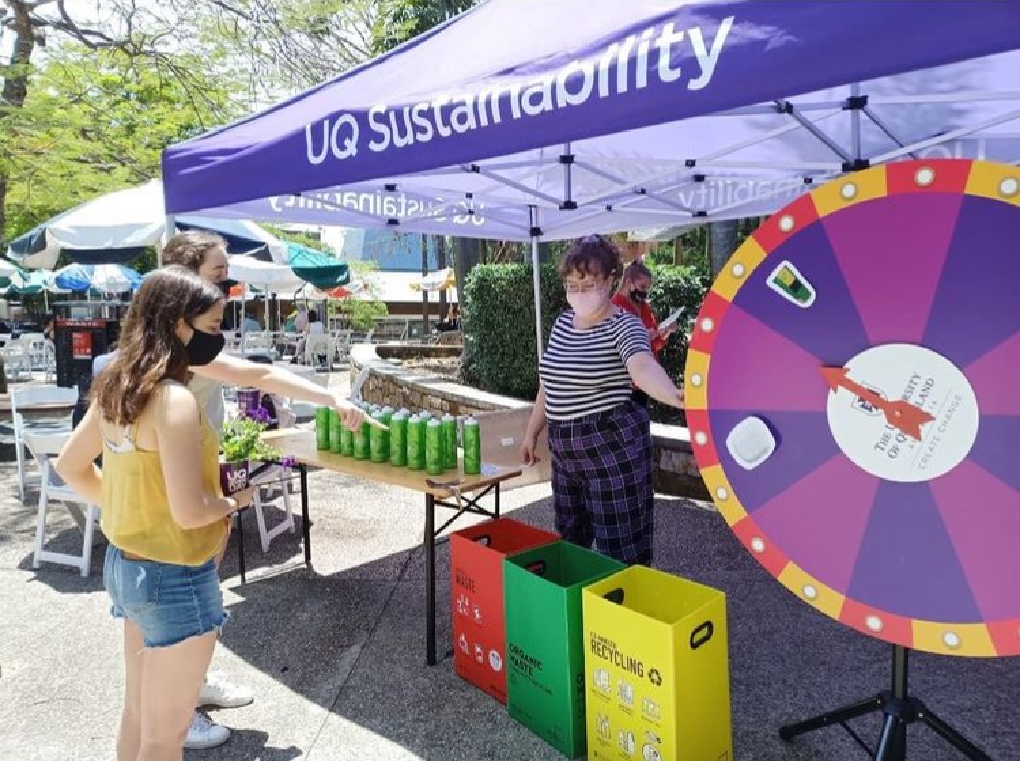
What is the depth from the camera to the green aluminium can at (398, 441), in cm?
343.0
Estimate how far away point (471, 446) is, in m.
3.262
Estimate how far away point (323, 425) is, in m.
3.857
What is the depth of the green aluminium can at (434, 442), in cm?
325.2
